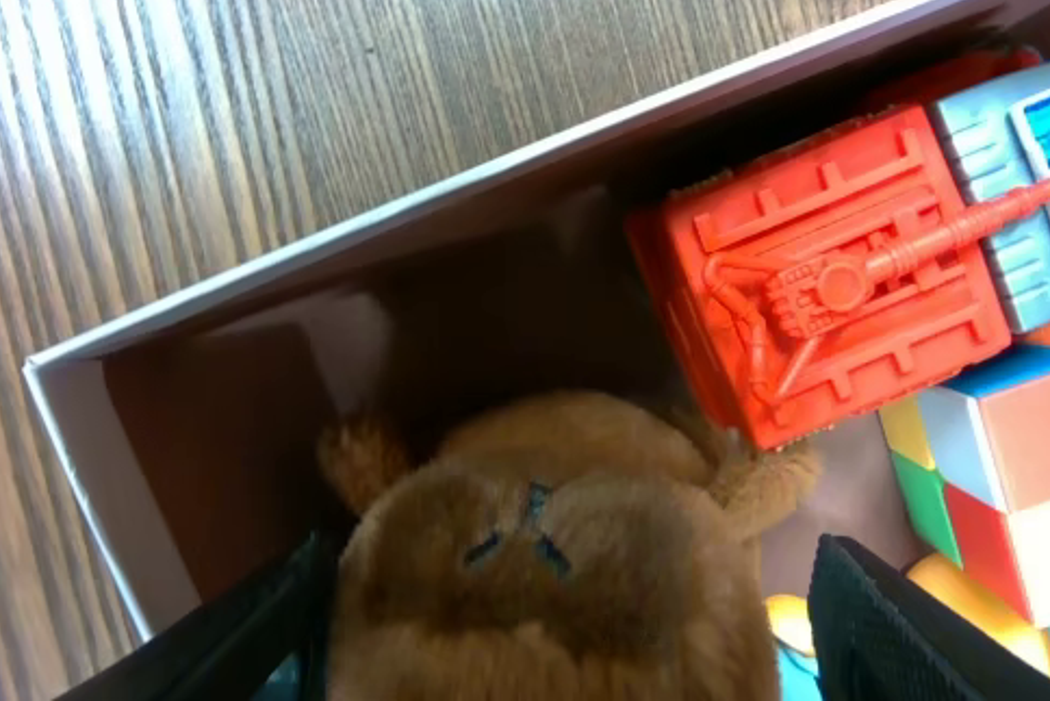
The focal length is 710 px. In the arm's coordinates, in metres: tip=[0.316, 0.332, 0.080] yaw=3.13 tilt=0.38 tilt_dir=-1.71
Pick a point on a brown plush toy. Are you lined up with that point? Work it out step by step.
Brown plush toy: at (547, 578)
Spot straight below the gripper: (579, 566)
Error right in the image ≈ -0.004 m
Error up in the image ≈ 0.003 m
Image right, in the arm's axes = (cos(yaw), sin(yaw)) = (cos(3.13), sin(3.13)) = (-1.000, 0.012)
Image up, in the arm's axes = (-sin(yaw), cos(yaw)) = (-0.012, -1.000)
Move = error right × image right + error up × image up = -0.004 × (-1.000, 0.012) + 0.003 × (-0.012, -1.000) = (0.004, -0.003) m
Goal = tip + move = (0.316, 0.332) + (0.004, -0.003) = (0.320, 0.329) m
Distance to move = √(0.004² + (-0.003)²) = 0.005 m
Lined up (within 0.02 m)? 0.005 < 0.02, so yes
